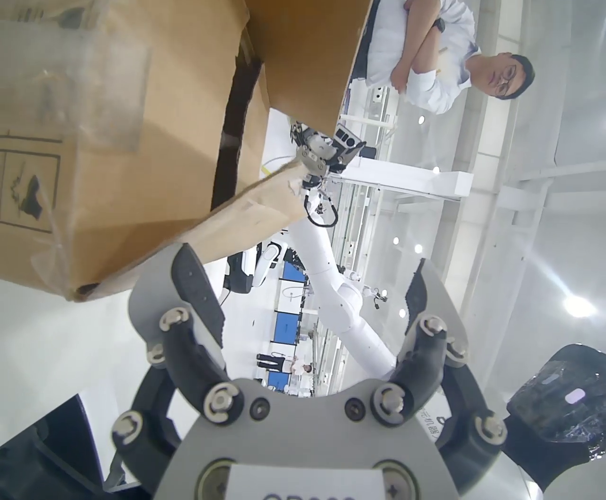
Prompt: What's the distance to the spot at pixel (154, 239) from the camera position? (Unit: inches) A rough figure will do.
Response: Roughly 6 in from the viewpoint.

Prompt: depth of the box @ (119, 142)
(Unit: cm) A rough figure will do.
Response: Its depth is about 10 cm.

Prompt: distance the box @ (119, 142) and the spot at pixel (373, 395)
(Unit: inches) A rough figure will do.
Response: Straight line: 6 in.

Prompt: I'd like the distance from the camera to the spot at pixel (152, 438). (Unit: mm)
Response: The spot at pixel (152, 438) sits about 63 mm away.

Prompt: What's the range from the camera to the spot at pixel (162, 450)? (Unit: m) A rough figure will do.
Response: The camera is 0.06 m from the spot at pixel (162, 450).

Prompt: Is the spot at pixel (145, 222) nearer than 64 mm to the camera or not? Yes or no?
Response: no

